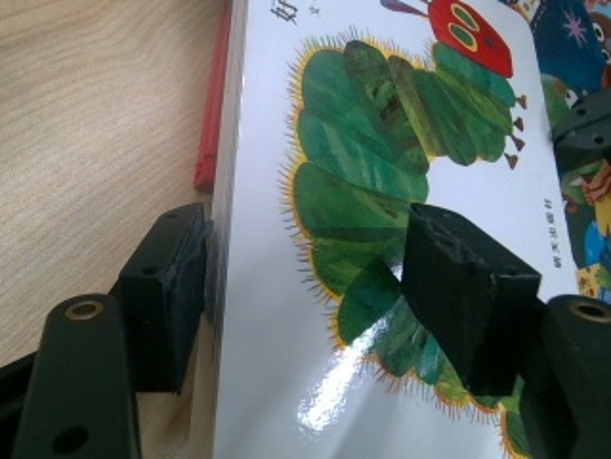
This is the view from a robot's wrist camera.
Which is nearest the camera out of the spot at [598, 35] and the spot at [497, 132]?
=> spot at [497, 132]
So how far away from us is the spot at [155, 173] in this picture in metres? Just the number.
=> 0.128
Find the depth of the spot at [153, 197]. (in metres) Just the number.
=> 0.126
Q: distance between the spot at [155, 173] and the spot at [564, 148] in metres? Just the number.
=> 0.150
How far away does the spot at [472, 62] sit from the point where this was shot in metres? Just the number.
=> 0.161
Tell me which of the spot at [564, 148] and the spot at [243, 92] sits nearer to the lens.
=> spot at [243, 92]
Find the distance between the spot at [497, 132] and the spot at [598, 35]. (in metres) Just the number.
=> 0.152
